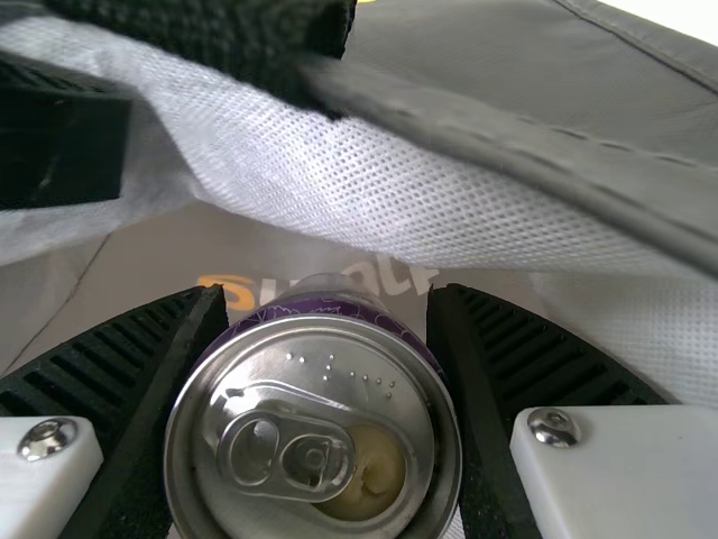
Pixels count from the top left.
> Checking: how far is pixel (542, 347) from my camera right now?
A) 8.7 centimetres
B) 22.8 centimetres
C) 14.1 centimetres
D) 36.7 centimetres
A
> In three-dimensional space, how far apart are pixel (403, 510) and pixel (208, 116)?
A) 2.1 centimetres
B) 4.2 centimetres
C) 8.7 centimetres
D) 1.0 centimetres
C
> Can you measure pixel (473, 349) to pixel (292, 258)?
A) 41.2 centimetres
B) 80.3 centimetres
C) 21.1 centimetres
C
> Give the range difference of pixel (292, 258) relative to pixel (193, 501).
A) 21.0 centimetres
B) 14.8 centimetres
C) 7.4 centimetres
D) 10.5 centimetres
A
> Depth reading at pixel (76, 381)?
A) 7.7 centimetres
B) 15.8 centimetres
A
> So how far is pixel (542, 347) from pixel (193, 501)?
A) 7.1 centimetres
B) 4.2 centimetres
A
